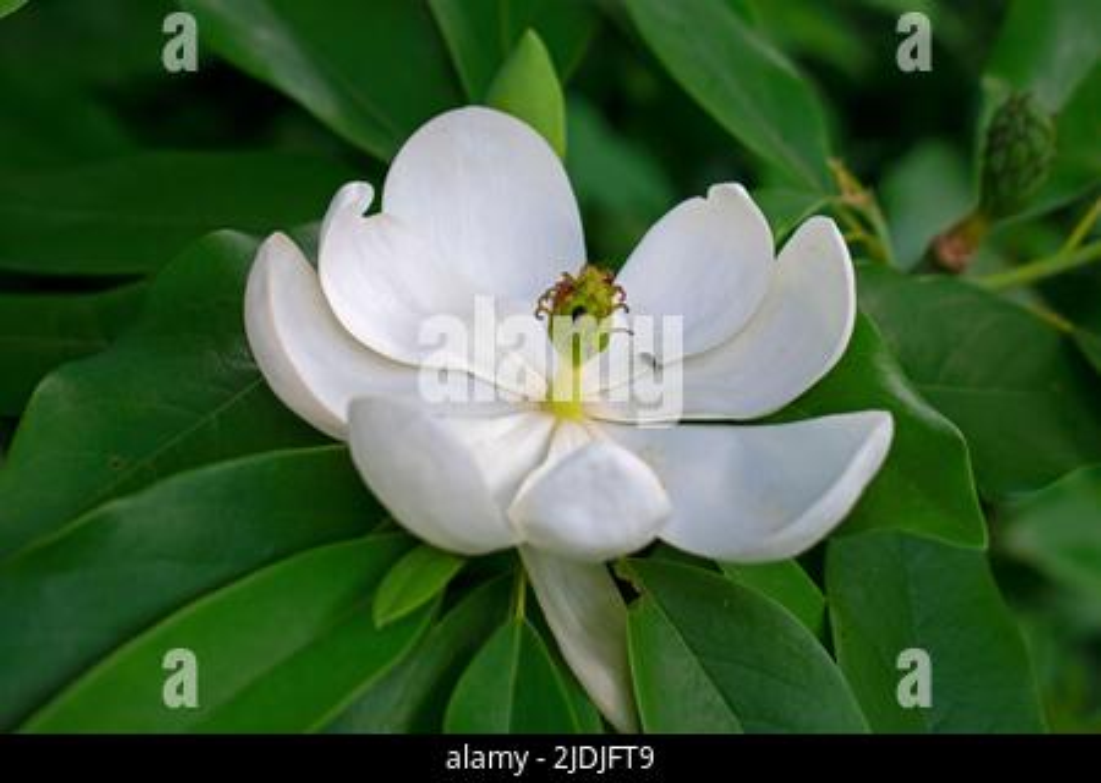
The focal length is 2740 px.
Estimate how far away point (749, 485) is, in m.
0.375
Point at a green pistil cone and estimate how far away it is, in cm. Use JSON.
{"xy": [1016, 155], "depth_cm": 46.7}
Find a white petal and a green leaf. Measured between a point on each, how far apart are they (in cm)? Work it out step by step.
White petal: at (762, 480), depth ≈ 37.6 cm
Green leaf: at (253, 652), depth ≈ 35.5 cm
Difference across the image ≈ 7.1 cm
Depth difference = 37.6 − 35.5 = 2.1 cm
Total distance = √(difference across the image² + depth difference²) = √(7.1² + 2.1²) = 7.4 cm
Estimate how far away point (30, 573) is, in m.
0.354
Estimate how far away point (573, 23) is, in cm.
49.5
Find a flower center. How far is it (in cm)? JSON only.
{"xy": [578, 329], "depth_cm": 39.7}
